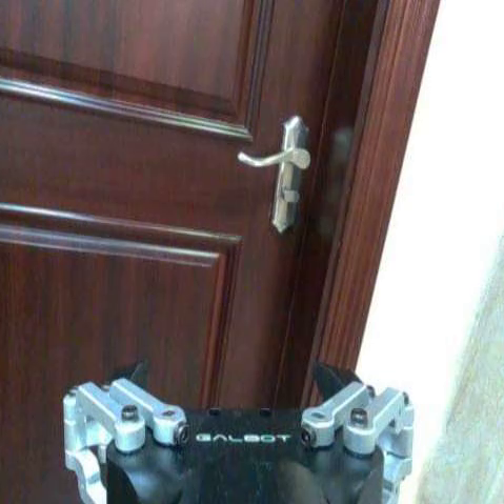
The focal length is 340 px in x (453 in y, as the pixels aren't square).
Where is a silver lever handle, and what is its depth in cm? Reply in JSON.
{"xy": [298, 157], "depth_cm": 56.7}
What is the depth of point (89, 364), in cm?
64.1
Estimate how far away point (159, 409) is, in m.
0.154
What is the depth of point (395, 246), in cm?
58.3
